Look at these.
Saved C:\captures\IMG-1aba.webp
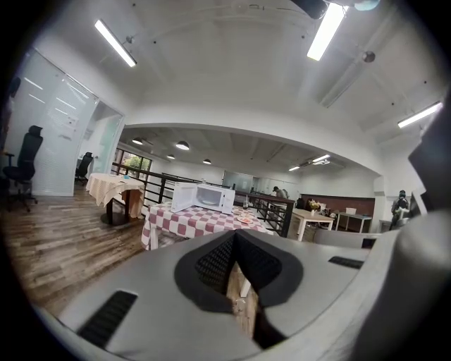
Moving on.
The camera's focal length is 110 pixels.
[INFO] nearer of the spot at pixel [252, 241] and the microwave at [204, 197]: The spot at pixel [252, 241].
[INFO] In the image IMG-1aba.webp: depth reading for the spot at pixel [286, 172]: 5.2 m.
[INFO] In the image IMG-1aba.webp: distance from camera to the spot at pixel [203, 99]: 2.0 m.
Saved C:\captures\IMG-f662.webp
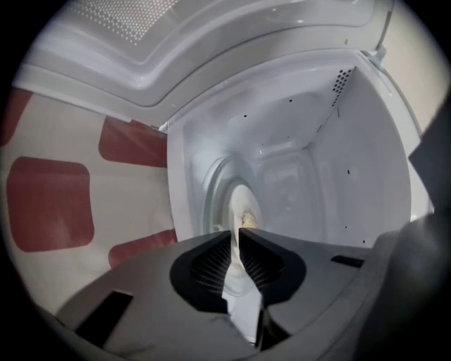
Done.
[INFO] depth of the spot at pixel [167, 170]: 0.1 m.
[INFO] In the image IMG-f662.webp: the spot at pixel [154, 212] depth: 0.1 m.
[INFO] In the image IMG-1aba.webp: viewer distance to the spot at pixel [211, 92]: 2.0 m.
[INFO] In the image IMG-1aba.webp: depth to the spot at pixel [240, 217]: 1.0 m.
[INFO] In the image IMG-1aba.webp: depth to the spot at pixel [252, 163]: 5.4 m.
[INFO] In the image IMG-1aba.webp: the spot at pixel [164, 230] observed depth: 0.7 m.
